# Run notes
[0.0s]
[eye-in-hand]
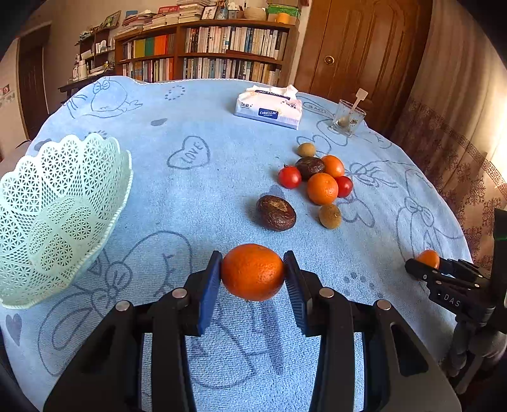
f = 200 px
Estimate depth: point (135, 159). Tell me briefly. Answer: It's 22.6 cm away.
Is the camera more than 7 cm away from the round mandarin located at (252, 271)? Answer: yes
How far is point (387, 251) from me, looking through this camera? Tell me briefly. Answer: Approximately 19.3 cm.
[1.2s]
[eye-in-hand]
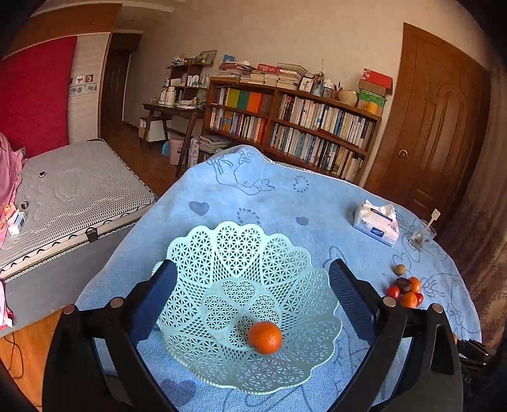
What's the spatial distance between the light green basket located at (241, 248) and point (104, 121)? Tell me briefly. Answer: approx 564.7 cm
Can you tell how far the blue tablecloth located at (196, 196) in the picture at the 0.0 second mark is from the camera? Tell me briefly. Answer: The depth is 20.3 cm.
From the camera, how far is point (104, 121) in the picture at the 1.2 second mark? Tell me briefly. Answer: Estimated at 368.9 cm.
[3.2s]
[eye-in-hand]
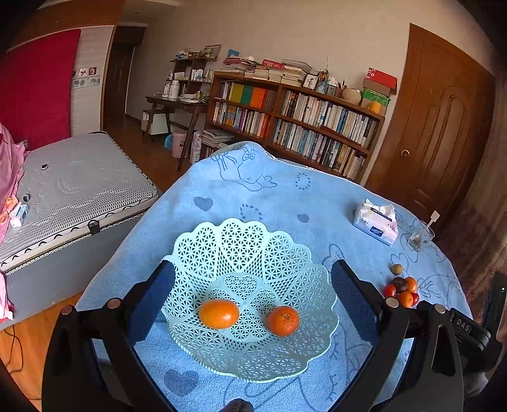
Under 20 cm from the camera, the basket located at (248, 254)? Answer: no
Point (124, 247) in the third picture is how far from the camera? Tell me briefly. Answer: Point (124, 247) in the third picture sits about 21.2 cm away.
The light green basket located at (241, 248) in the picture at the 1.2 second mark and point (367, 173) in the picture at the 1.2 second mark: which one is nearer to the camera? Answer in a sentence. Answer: The nearer one is the light green basket located at (241, 248) in the picture at the 1.2 second mark.
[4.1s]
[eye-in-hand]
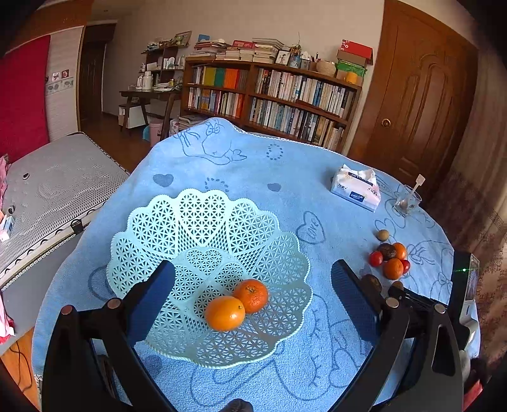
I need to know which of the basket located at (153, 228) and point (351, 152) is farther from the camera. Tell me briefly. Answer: Point (351, 152).
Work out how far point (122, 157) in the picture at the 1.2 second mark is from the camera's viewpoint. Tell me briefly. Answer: Looks like 221.3 cm.
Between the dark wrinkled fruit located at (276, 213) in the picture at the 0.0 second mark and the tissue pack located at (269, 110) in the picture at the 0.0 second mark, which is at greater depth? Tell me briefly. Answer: The tissue pack, it's more distant.
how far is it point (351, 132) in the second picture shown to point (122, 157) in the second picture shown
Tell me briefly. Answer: Roughly 269.6 cm.
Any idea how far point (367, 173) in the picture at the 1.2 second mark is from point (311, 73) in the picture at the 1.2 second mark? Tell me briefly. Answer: ~91.3 cm
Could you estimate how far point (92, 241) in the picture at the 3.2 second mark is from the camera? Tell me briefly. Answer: Roughly 69.5 cm from the viewpoint.
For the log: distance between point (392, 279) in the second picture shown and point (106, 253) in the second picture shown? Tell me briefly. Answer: About 109.0 cm, straight-line.
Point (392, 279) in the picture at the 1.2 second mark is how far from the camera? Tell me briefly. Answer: Around 31.2 cm.
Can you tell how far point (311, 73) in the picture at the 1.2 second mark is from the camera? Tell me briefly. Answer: Around 123.0 cm.
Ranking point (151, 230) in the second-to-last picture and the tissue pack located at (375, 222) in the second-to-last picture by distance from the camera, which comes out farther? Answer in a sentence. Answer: The tissue pack located at (375, 222) in the second-to-last picture is further.
